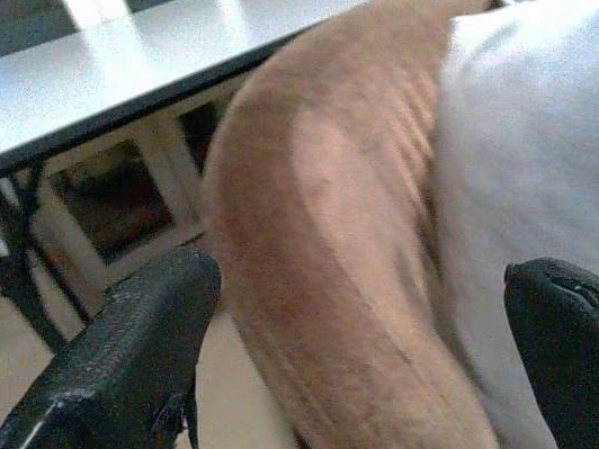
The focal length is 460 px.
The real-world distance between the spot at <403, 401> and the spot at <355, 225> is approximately six inches.
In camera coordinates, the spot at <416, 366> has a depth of thirteen inches.
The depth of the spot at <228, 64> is twenty-four inches.
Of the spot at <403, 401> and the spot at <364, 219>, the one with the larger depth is the spot at <364, 219>.
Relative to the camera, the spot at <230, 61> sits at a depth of twenty-four inches.
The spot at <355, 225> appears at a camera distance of sixteen inches.
